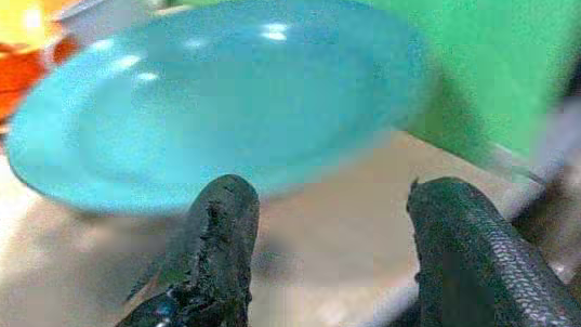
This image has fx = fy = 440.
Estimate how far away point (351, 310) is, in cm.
22.5
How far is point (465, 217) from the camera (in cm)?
7.4
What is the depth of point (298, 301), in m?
0.23
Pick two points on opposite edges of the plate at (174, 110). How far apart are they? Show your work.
Real span ≈ 20.9 cm
Edge pixels: (6, 140), (422, 68)
Span in the image = √((422 − 6)² + (140 − 68)²) = 422 px
